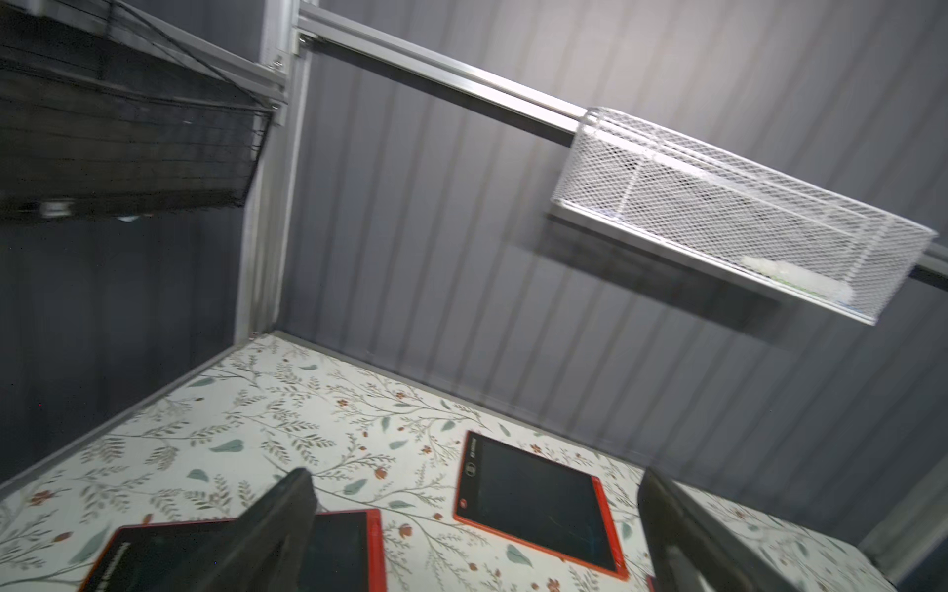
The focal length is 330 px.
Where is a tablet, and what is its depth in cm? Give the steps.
Position in the image: (528, 498)
Endpoints: (459, 474), (615, 531)
Apparent span = sqrt((615 - 459)^2 + (531 - 474)^2) = 166 px
True span: about 22.3 cm
Distance from the camera = focal length * true span / apparent span = 330 * 22.3 / 166 = 44.3 cm
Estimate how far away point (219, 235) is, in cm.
48.3
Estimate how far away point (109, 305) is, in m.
0.372
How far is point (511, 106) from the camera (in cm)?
45.9
